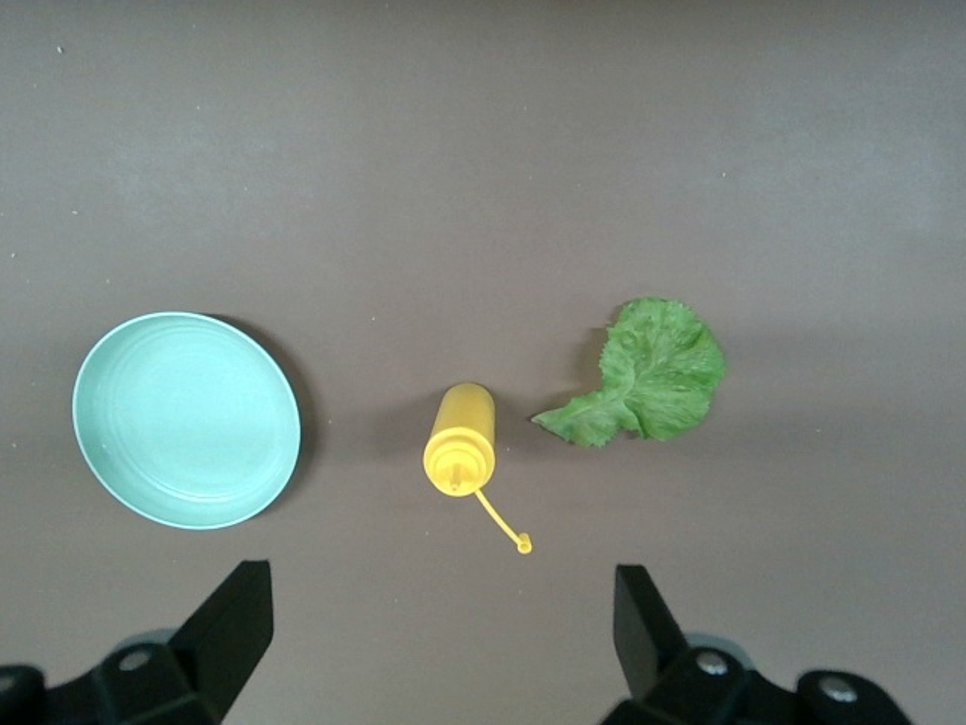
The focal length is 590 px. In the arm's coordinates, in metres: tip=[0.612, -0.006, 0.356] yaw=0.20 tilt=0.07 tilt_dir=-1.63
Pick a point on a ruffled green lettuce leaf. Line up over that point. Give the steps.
Ruffled green lettuce leaf: pixel (640, 375)
Where the gripper would land: (477, 357)
Gap right in the picture ~ 0.140 m
Gap up in the picture ~ -0.015 m
Picture right, in the arm's axes = (cos(yaw), sin(yaw)) = (cos(0.20), sin(0.20)) = (0.980, 0.199)
Picture up, in the arm's axes = (-sin(yaw), cos(yaw)) = (-0.199, 0.980)
Move = gap right * picture right + gap up * picture up = 0.140 * (0.980, 0.199) + (-0.015) * (-0.199, 0.980) = (0.140, 0.013) m
Goal = tip + move = (0.612, -0.006) + (0.140, 0.013) = (0.752, 0.007) m
Length of the move = sqrt(0.140**2 + 0.013**2) = 0.141 m
Lined up before moving (within 0.02 m)? 0.141 >= 0.02, so no
